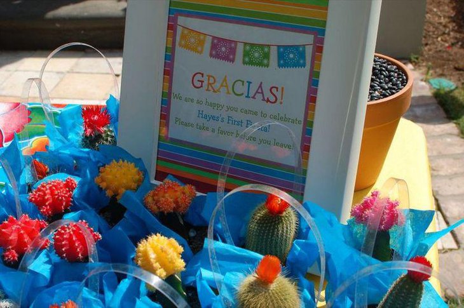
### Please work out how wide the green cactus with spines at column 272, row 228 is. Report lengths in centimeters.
It's about 6 centimeters across.

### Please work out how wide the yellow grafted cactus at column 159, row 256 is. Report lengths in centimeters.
It's about 5 centimeters across.

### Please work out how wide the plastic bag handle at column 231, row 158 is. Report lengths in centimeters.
It's about 9 centimeters across.

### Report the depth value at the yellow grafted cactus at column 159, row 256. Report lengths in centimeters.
91 centimeters or so.

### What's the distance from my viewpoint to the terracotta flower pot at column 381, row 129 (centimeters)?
I'd estimate 114 centimeters.

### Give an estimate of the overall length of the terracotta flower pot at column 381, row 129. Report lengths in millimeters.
I'd guess 172 millimeters.

